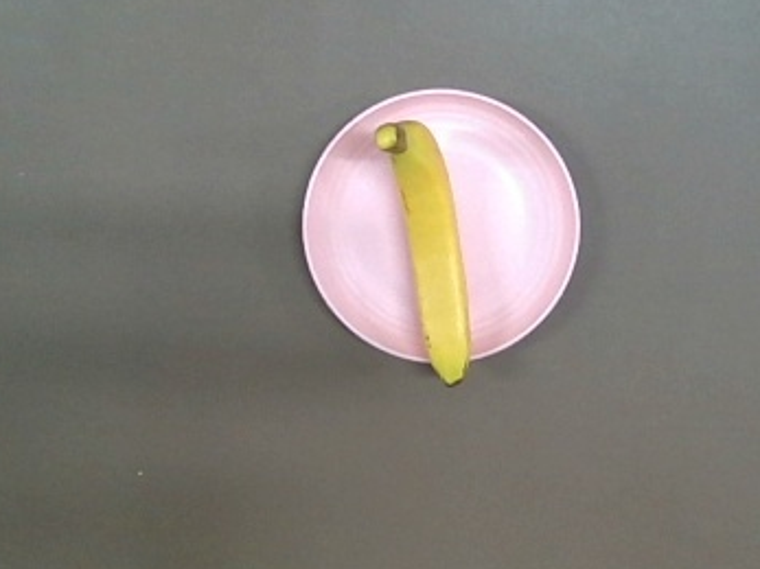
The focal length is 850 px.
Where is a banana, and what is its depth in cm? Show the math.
Pixel: (430, 254)
Endpoints: (403, 123), (464, 372)
Span in pixels = √((464 − 403)² + (372 − 123)²) = 256 px
Real span ≈ 18.0 cm
Distance from the camera = focal length × real span ÷ span in pixels = 850 × 18.0 ÷ 256 = 59.8 cm
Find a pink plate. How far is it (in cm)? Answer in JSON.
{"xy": [520, 222], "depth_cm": 61.3}
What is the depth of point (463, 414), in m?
0.660
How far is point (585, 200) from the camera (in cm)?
61.7
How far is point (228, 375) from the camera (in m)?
0.650
